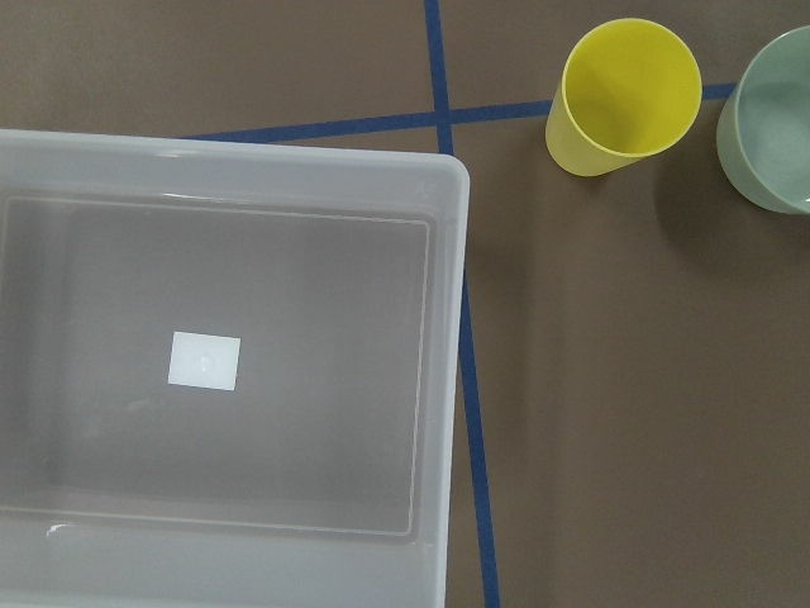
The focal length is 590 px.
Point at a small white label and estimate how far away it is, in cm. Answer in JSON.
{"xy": [204, 361], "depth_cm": 39.3}
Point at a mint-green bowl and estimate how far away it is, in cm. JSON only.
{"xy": [763, 127], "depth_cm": 40.3}
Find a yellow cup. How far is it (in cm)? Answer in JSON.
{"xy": [628, 91], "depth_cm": 38.4}
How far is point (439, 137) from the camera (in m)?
0.40
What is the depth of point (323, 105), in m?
0.40
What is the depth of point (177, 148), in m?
0.30
